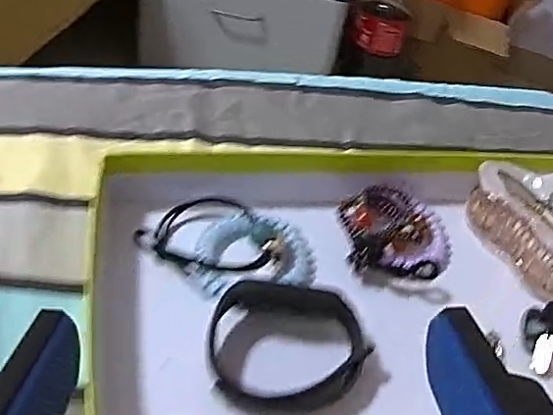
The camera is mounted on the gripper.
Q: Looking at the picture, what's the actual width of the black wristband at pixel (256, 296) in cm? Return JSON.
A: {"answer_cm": 6.6}
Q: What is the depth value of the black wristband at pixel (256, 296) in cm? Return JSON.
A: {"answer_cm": 23.5}
